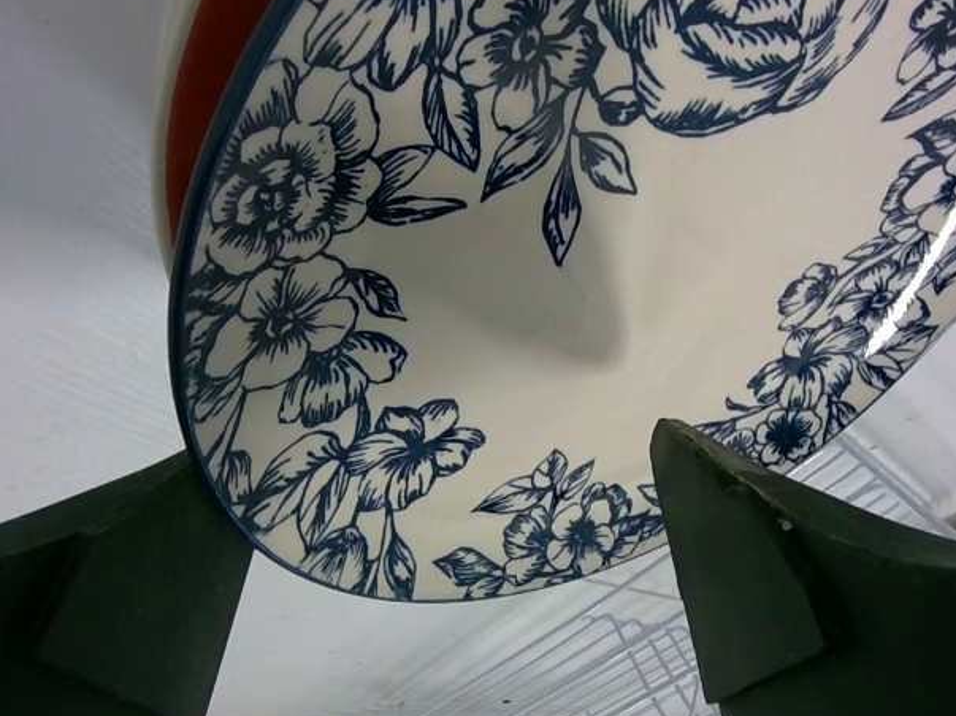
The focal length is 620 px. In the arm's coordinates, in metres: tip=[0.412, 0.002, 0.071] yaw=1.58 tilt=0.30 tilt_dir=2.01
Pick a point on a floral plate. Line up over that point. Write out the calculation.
Floral plate: pixel (514, 219)
Spot straight below the gripper: (458, 427)
Offset right in the picture ≈ 0.013 m
Offset up in the picture ≈ 0.052 m
Picture right, in the arm's axes = (cos(yaw), sin(yaw)) = (cos(1.58), sin(1.58)) = (-0.009, 1.000)
Picture up, in the arm's axes = (-sin(yaw), cos(yaw)) = (-1.000, -0.009)
Move = offset right × picture right + offset up × picture up = 0.013 × (-0.009, 1.000) + 0.052 × (-1.000, -0.009) = (-0.052, 0.013) m
Target = tip + move = (0.412, 0.002) + (-0.052, 0.013) = (0.360, 0.015) m
Length of the move = √((-0.052)² + 0.013²) = 0.054 m
Lined up before the move (within 0.02 m)? 0.054 ≥ 0.02, so no
